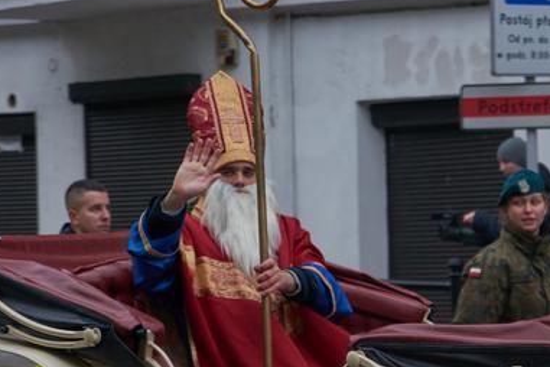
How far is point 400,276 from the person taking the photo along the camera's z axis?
29.0 m

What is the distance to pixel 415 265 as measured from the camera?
94.7ft

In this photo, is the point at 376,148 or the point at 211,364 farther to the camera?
the point at 376,148

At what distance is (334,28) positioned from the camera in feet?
92.9

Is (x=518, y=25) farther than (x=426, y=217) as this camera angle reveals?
No

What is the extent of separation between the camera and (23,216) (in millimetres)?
33414

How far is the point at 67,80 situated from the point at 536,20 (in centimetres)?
1322

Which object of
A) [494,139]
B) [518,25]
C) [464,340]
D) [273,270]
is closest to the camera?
[464,340]

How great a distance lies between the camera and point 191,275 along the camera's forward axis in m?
12.9

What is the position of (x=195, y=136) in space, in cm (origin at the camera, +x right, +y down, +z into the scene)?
(-29, -17, 1294)

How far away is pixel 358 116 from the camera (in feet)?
92.7

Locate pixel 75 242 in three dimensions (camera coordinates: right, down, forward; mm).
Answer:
(-805, 236, 14417)

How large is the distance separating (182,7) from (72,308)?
17.6 metres

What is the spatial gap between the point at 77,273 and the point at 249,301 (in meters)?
0.65

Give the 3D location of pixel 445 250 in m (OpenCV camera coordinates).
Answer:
(1.36, 0.54, 28.51)

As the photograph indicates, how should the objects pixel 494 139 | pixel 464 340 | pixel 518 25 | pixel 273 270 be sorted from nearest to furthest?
1. pixel 464 340
2. pixel 273 270
3. pixel 518 25
4. pixel 494 139

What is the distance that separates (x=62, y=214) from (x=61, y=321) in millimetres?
19889

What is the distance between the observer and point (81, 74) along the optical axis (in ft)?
103

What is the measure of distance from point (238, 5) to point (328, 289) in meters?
16.0

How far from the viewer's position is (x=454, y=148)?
1110 inches

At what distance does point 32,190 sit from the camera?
33.3 m

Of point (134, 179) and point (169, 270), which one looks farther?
point (134, 179)

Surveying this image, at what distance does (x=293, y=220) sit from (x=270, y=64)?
1513 cm
